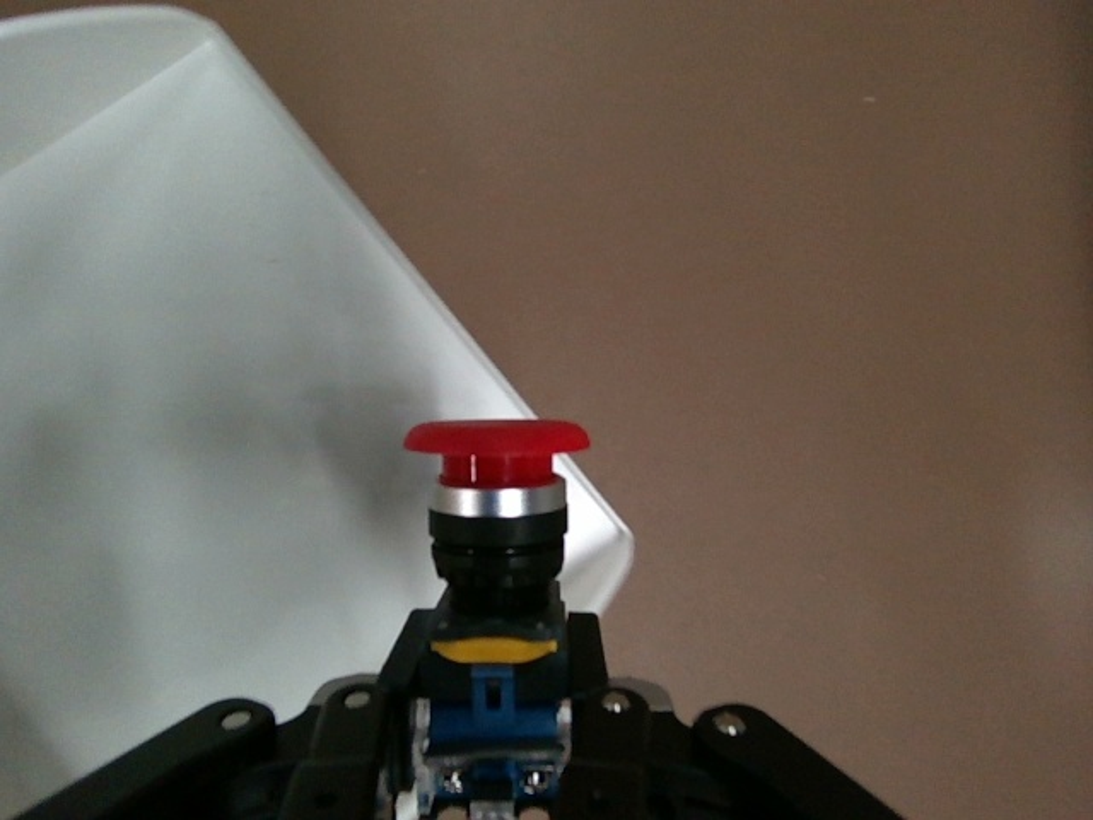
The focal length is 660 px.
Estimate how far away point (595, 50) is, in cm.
28.6
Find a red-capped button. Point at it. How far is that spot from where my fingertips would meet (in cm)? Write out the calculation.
Where the fingertips would meet: pixel (507, 653), depth ≈ 16.4 cm
Red-capped button: pixel (487, 453), depth ≈ 13.1 cm
Ahead = object depth - fingertip depth = 13.1 - 16.4 = -3.3 cm
Right of the fingertips ≈ -0.2 cm
Down from the fingertips ≈ -5.2 cm
Distance = sqrt(ahead^2 + right^2 + down^2) = sqrt((-3.3)^2 + (-0.2)^2 + (-5.2)^2) = 6.2 cm
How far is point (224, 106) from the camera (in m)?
0.254
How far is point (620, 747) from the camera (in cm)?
10.5
